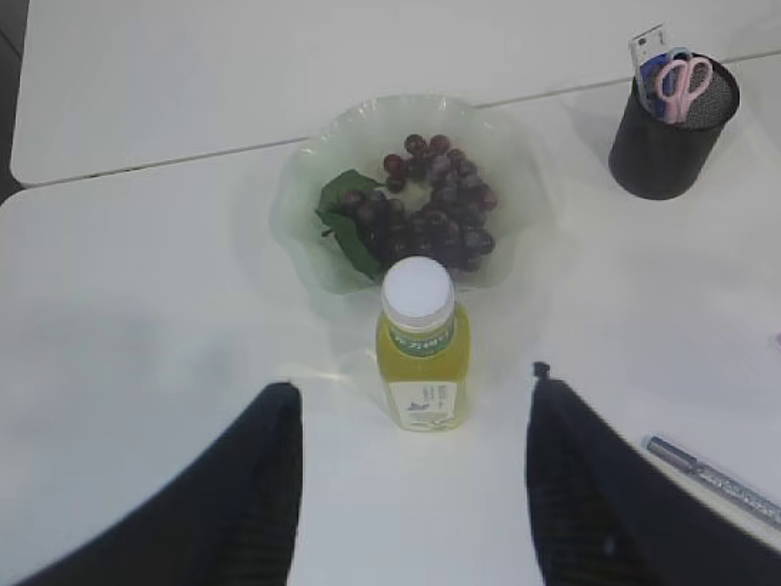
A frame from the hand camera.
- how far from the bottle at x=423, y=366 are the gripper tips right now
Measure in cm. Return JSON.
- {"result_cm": 31.6}
